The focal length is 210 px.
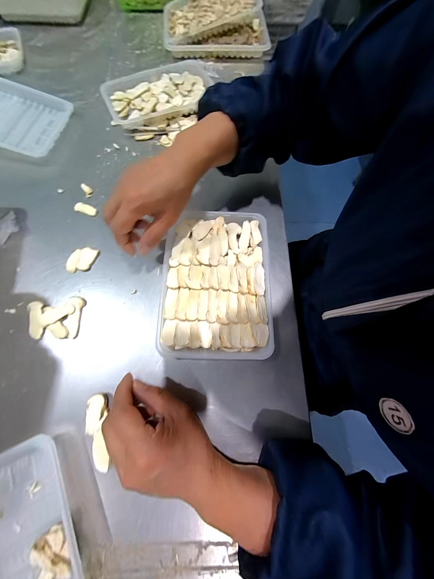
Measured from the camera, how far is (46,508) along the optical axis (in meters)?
0.24

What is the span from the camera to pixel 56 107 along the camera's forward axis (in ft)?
1.45

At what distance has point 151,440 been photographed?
183mm

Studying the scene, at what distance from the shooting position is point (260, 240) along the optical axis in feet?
1.11

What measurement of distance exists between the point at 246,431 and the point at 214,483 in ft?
0.27

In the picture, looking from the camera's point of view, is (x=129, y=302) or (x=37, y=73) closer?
(x=129, y=302)

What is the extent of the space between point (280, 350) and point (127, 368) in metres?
0.22

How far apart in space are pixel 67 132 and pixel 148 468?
0.60 meters

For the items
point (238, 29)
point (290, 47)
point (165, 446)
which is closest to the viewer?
point (165, 446)

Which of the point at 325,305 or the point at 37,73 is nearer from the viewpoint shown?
the point at 325,305

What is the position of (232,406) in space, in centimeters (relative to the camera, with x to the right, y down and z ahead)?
(2.1, 15.6, 27.7)

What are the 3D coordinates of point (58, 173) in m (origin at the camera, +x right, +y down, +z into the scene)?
(-0.305, -0.223, 0.398)

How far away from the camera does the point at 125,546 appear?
229 millimetres

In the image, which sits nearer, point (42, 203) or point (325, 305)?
point (325, 305)

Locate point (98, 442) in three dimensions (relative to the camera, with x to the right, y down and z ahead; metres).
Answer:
(-0.140, 0.181, 0.245)

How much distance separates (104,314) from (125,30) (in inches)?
31.66

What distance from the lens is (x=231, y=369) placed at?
0.968ft

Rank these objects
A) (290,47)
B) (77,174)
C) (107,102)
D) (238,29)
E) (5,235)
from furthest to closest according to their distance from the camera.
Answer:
1. (238,29)
2. (107,102)
3. (77,174)
4. (5,235)
5. (290,47)

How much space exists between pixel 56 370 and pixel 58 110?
53.6 centimetres

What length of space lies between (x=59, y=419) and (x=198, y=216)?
1.140 ft

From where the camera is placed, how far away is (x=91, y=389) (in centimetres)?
27.7

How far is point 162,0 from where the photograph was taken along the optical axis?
594mm

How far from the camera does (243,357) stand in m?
0.28
